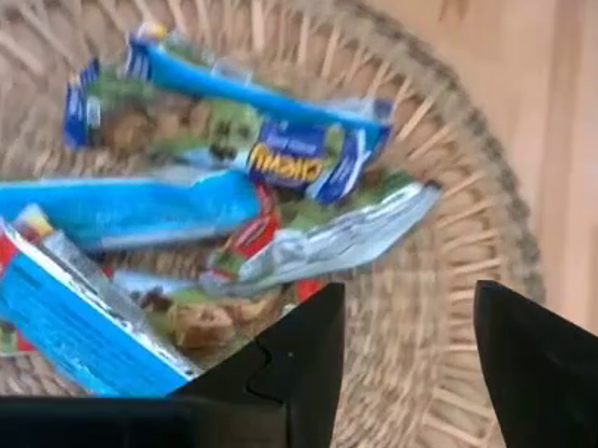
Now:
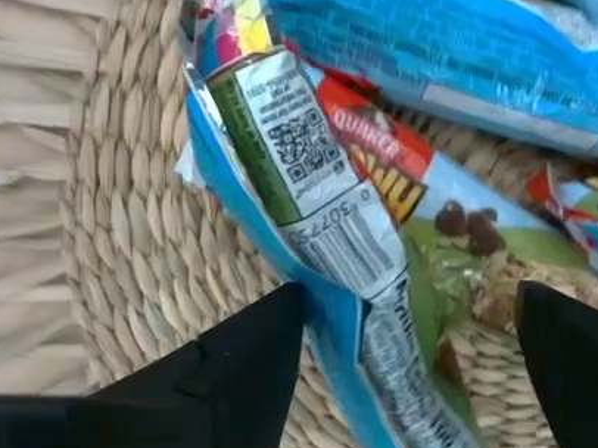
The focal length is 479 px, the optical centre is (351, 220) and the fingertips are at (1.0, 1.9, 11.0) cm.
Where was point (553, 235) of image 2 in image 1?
[195, 287]
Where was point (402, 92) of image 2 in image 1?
[90, 246]
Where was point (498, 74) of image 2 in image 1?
[137, 219]
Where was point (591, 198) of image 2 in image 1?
[216, 259]
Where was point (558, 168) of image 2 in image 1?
[206, 248]
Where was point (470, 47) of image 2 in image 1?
[115, 212]
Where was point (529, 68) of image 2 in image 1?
[153, 210]
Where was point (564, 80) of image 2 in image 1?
[177, 208]
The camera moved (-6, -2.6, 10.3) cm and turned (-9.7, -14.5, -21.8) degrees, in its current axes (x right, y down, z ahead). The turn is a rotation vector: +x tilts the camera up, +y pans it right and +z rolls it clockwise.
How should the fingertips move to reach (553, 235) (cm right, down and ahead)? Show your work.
In image 1: (195, 287)
Lens distortion: small
Corrected for the turn = (195, 287) rotated by (9.7, 14.5, 21.8) degrees = (321, 168)
Shift in x = 321 − 553 = -232 px
Pixels from centre = 321 − 351 = -30 px
Depth = (focal length × move right − pixels from centre × move ahead) ÷ shift = (479 × (-6) − (-30) × 10.3) ÷ (-232) = (-2874 − (-309)) ÷ (-232) = -2565 ÷ (-232) = 11.1 cm
Right of the camera = (x − centre x) × depth ÷ focal length = (553 − 351) × 11.1 ÷ 479 = 4.7 cm
Down from the camera = (y − centre y) × depth ÷ focal length = (235 − 220) × 11.1 ÷ 479 = 0.3 cm
From the fingertips = (right, down, depth) − fingertips = (4.7, 0.3, 11.1) − (1.0, 1.9, 11.0) = (3.7, -1.6, 0.1) cm
Would closing now pinch that exact spot? maybe
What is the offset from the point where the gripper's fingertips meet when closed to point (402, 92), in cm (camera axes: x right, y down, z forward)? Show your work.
In image 1: (90, 246)
Lens distortion: small
Corrected for the turn = (90, 246) rotated by (9.7, 14.5, 21.8) degrees = (248, 98)
Shift in x = 248 − 402 = -154 px
Pixels from centre = 248 − 351 = -103 px
Depth = (focal length × move right − pixels from centre × move ahead) ÷ shift = (479 × (-6) − (-103) × 10.3) ÷ (-154) = (-2874 − (-1060.9)) ÷ (-154) = -1813.1 ÷ (-154) = 11.8 cm
Right of the camera = (x − centre x) × depth ÷ focal length = (402 − 351) × 11.8 ÷ 479 = 1.3 cm
Down from the camera = (y − centre y) × depth ÷ focal length = (92 − 220) × 11.8 ÷ 479 = -3.2 cm
From the fingertips = (right, down, depth) − fingertips = (1.3, -3.2, 11.8) − (1.0, 1.9, 11.0) = (0.3, -5.1, 0.8) cm
Would closing now pinch that exact spot? no
